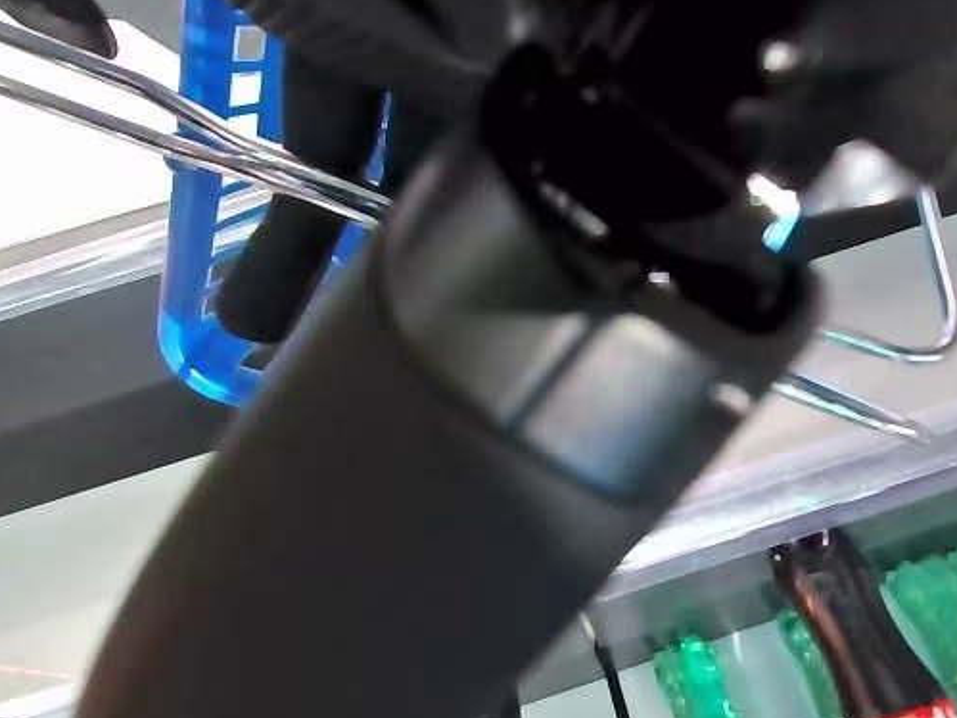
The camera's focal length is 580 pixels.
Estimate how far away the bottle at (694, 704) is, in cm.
50.8
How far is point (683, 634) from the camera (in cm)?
53.1
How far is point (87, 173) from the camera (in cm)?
64.7
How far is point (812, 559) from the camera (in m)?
0.37
